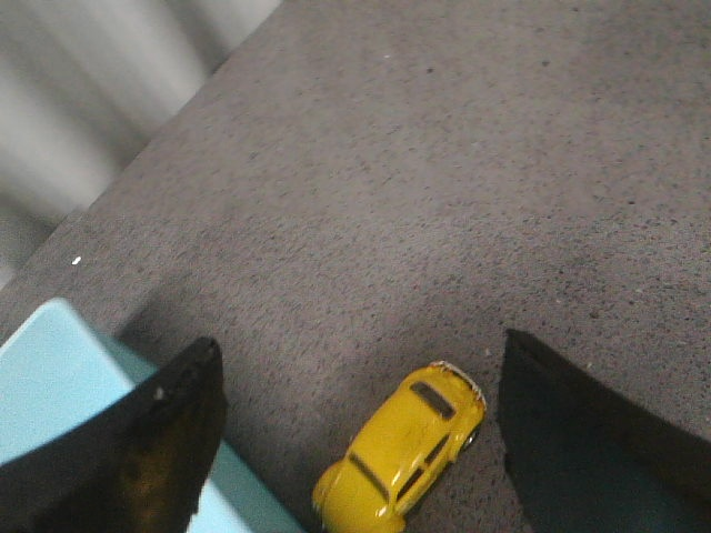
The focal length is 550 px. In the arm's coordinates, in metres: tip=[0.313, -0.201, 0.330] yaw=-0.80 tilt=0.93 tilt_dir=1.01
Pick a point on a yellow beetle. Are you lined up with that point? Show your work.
Yellow beetle: pixel (430, 419)
Where the gripper would land if it went straight down: (460, 503)
Gap right in the picture ≈ -0.008 m
Gap up in the picture ≈ 0.035 m
Picture right, in the arm's axes = (cos(yaw), sin(yaw)) = (cos(-0.80), sin(-0.80)) = (0.697, -0.717)
Picture up, in the arm's axes = (-sin(yaw), cos(yaw)) = (0.717, 0.697)
Move = gap right · picture right + gap up · picture up = -0.008 · (0.697, -0.717) + 0.035 · (0.717, 0.697) = (0.020, 0.030) m
Goal = tip + move = (0.313, -0.201) + (0.020, 0.030) = (0.333, -0.171) m
Length of the move = √(0.020² + 0.030²) = 0.036 m
Lined up (within 0.02 m)? 0.036 ≥ 0.02, so no
